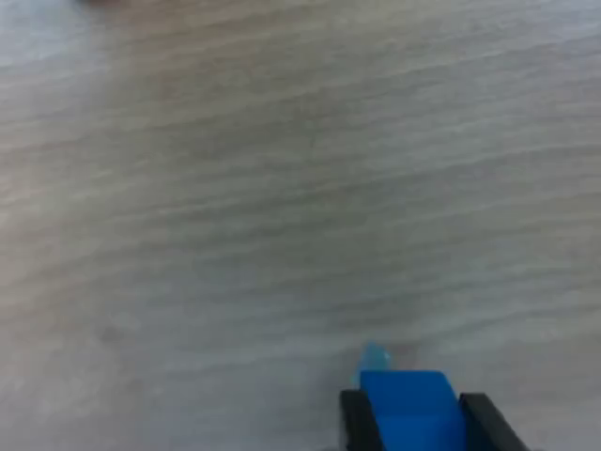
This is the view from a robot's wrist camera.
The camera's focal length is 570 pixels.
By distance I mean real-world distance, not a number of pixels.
The distance separating point x=467, y=48 and point x=139, y=365 is roughly 144 millimetres.
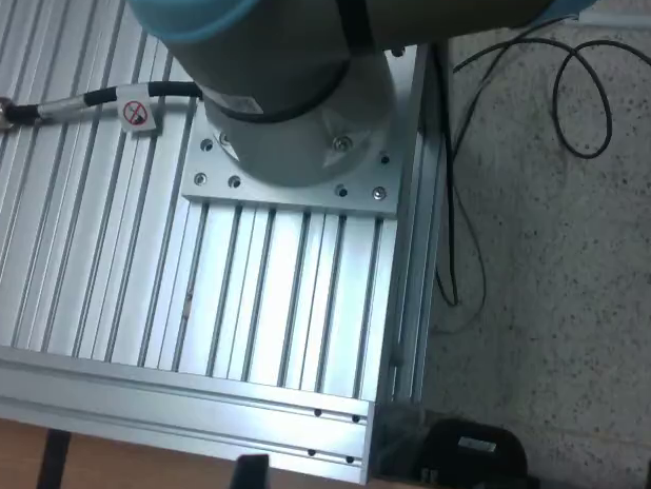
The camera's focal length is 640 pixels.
The distance separating the plate located at x=248, y=340 and point x=43, y=463 is roughly 234 millimetres.
